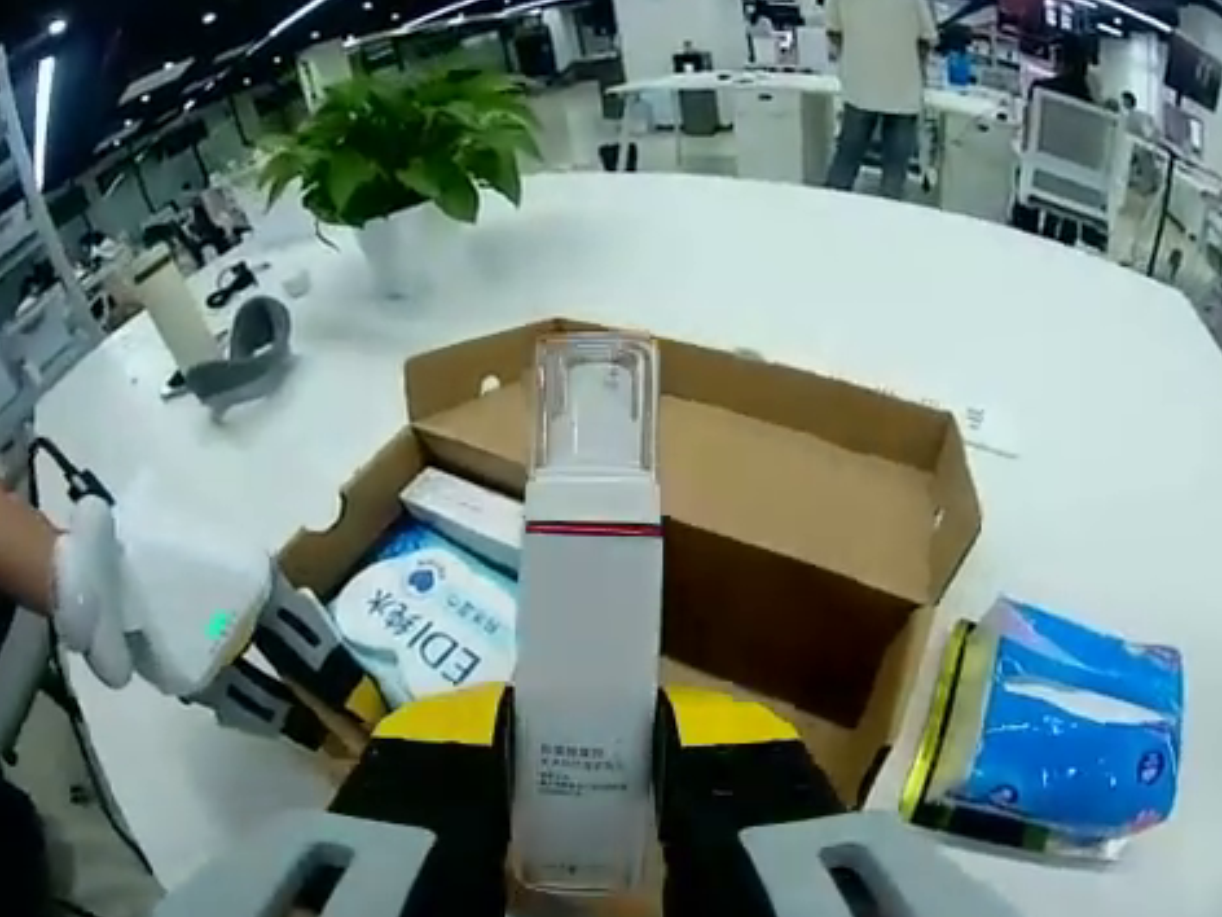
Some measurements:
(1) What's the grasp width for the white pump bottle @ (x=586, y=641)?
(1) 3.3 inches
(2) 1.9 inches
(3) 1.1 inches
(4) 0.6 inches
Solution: (3) 1.1 inches
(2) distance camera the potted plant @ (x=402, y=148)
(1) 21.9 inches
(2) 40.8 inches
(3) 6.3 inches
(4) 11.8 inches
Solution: (1) 21.9 inches
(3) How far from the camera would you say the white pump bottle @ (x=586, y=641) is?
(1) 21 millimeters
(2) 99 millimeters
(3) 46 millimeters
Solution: (2) 99 millimeters
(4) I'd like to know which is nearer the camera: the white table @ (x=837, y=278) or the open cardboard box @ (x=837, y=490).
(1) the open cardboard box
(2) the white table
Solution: (1) the open cardboard box
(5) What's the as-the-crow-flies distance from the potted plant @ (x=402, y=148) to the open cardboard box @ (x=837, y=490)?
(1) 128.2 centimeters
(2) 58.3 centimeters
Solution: (2) 58.3 centimeters
